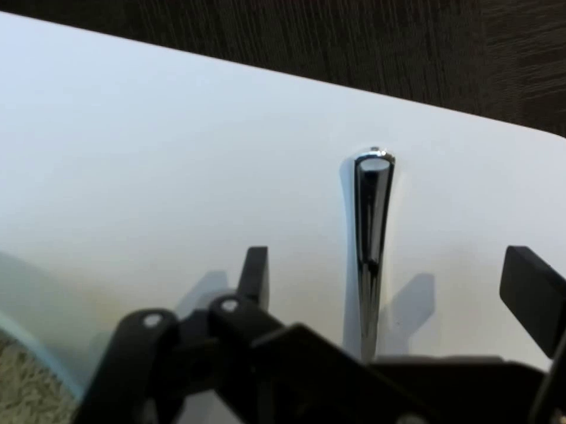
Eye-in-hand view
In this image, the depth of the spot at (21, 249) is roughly 18.1 cm.
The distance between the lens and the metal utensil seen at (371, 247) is 17.9 cm.
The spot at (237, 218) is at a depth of 18.0 cm.
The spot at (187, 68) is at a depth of 17.0 cm.
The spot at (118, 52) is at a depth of 16.8 cm.
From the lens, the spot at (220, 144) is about 17.5 cm away.
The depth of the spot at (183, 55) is 16.9 cm.
